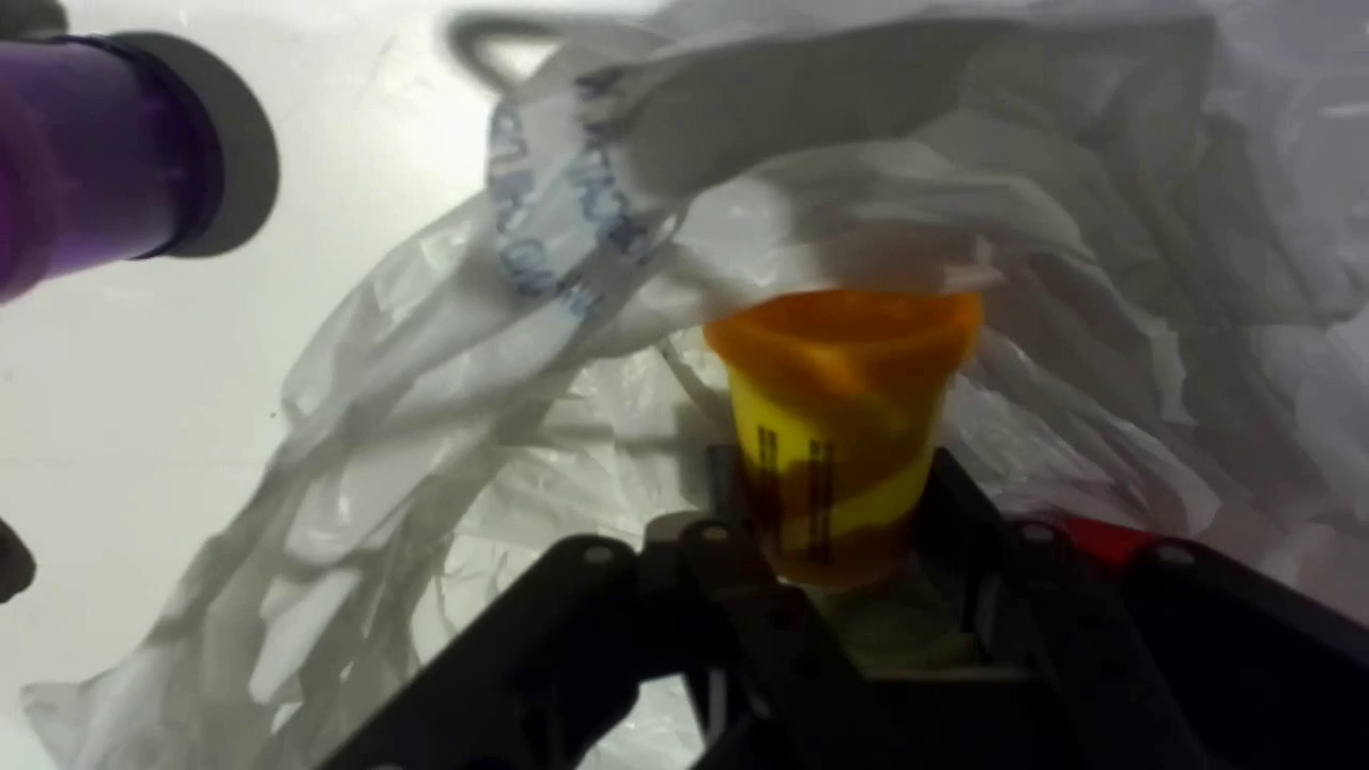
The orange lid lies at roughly 5 inches from the camera.
